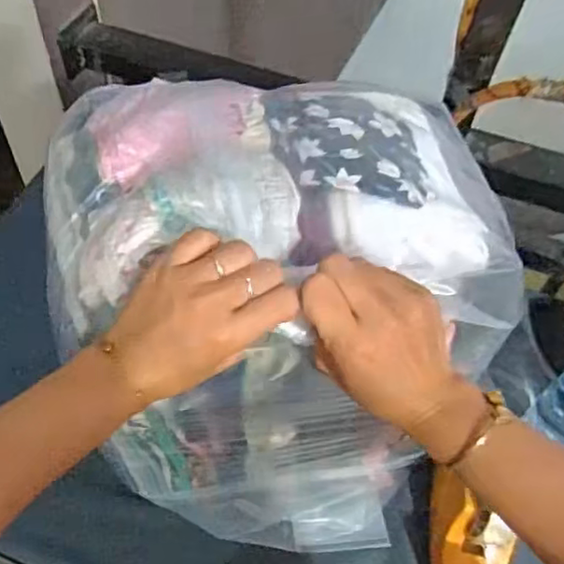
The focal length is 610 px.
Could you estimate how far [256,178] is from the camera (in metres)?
0.414

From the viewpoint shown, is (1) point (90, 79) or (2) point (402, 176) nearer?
(2) point (402, 176)

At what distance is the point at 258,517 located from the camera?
65.0 cm

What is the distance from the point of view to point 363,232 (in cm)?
42.7

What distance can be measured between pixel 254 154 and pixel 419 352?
0.171 metres

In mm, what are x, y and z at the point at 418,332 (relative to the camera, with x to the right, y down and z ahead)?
(75, 31, 363)

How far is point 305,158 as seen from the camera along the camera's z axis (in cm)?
44.1

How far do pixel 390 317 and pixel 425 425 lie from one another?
0.072 m

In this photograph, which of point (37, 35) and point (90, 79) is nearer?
point (37, 35)

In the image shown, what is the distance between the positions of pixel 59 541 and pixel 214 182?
0.552 m

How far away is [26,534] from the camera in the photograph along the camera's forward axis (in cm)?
70.4

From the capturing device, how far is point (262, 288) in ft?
1.116

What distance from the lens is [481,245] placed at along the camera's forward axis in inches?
17.49

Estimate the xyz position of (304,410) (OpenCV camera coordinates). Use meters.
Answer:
(0.019, 0.117, 0.551)

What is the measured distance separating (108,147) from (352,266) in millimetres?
214

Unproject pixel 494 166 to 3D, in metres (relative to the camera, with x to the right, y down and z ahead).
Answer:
(0.256, -0.137, 0.840)

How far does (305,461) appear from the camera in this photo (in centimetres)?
66.9

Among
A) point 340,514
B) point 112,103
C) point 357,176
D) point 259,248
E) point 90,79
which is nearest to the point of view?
point 259,248

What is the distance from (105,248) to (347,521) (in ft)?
1.443

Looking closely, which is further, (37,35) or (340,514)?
(37,35)

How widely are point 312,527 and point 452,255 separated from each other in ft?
1.268

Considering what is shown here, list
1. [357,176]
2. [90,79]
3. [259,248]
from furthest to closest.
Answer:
[90,79] > [357,176] > [259,248]

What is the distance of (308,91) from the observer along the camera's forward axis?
51.0cm
